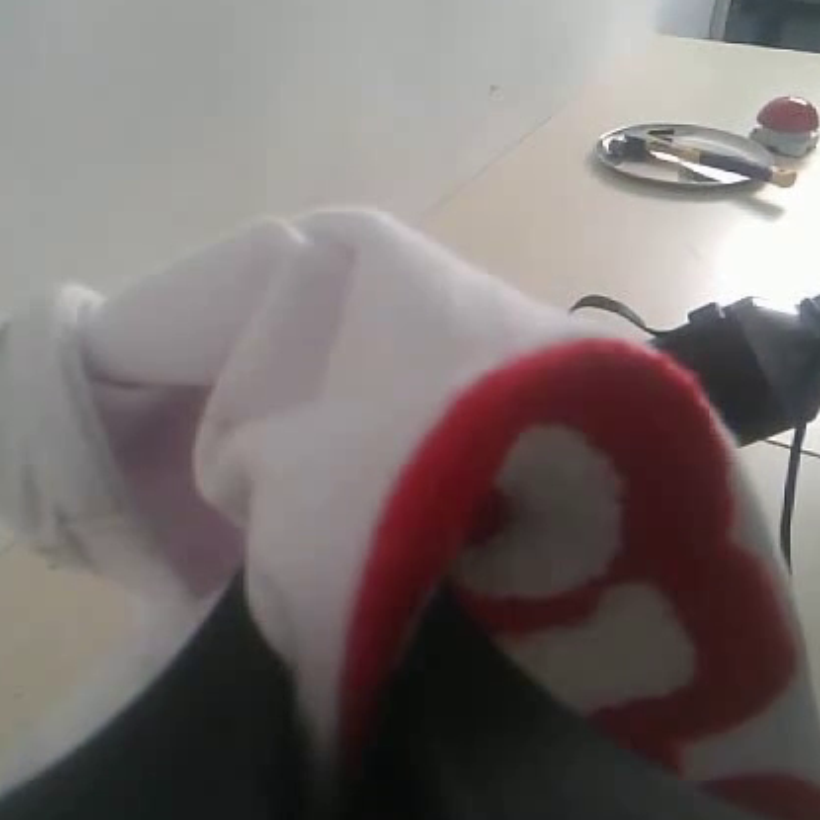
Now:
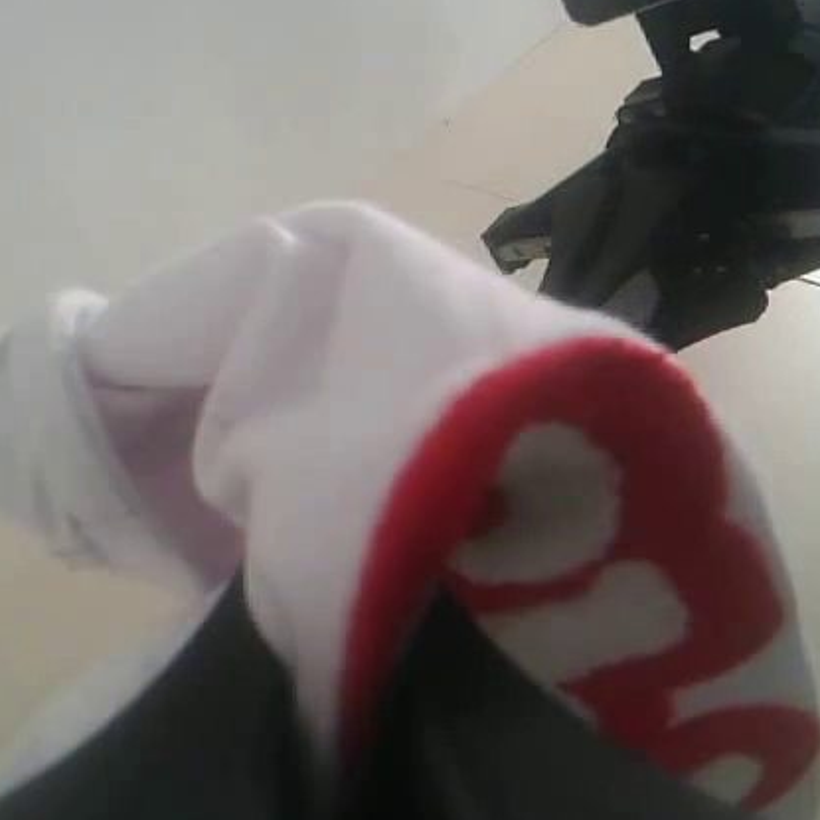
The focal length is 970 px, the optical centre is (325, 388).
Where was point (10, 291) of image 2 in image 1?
out of view
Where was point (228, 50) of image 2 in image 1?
[147, 202]
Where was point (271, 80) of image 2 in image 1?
[190, 229]
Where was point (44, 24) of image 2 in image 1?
out of view
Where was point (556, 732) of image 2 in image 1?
on the gripper
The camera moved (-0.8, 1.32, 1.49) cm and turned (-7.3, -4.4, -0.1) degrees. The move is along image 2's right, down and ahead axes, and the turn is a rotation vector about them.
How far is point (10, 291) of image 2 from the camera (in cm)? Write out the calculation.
Match in image 1: out of view, so can't triangulate
Depth by eye ≈ 72.0 cm
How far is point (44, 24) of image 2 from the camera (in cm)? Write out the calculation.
Match in image 1: out of view, so can't triangulate
Depth by eye ≈ 66.3 cm
